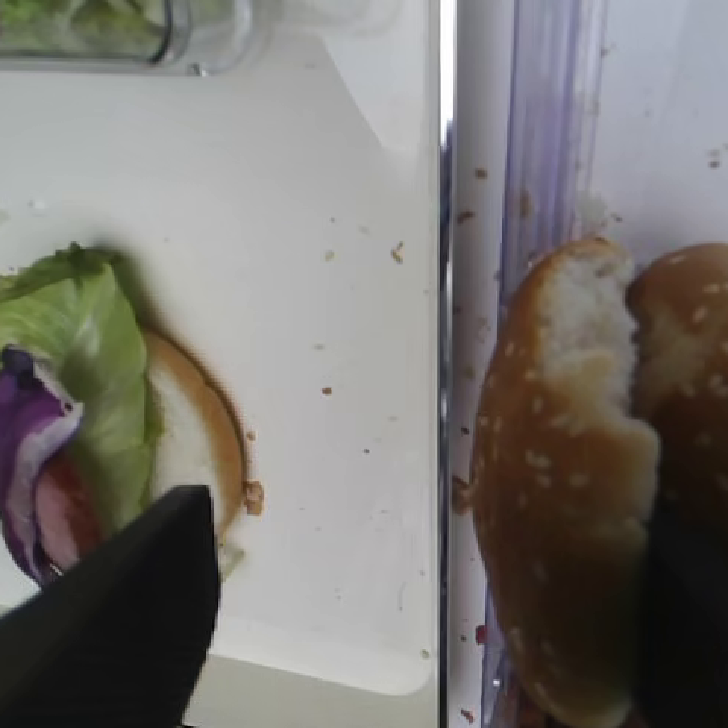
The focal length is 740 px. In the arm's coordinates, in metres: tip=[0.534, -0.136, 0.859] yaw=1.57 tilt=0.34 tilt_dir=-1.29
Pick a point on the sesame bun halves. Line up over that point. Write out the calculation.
Sesame bun halves: pixel (681, 472)
Where the gripper would land: (515, 328)
Offset right in the image ≈ 0.038 m
Offset up in the image ≈ 0.019 m (as if seen from straight overhead; perspective puts the point's pixel below the landing spot)
Image right, in the arm's axes = (cos(yaw), sin(yaw)) = (cos(1.57), sin(1.57)) = (0.001, 1.000)
Image up, in the arm's axes = (-sin(yaw), cos(yaw)) = (-1.000, 0.001)
Move = offset right × image right + offset up × image up = 0.038 × (0.001, 1.000) + 0.019 × (-1.000, 0.001) = (-0.019, 0.038) m
New position = tip + move = (0.534, -0.136) + (-0.019, 0.038) = (0.515, -0.098) m
Length of the move = √((-0.019)² + 0.038²) = 0.042 m
Lined up to begin with (within 0.02 m)? 0.042 ≥ 0.02, so no
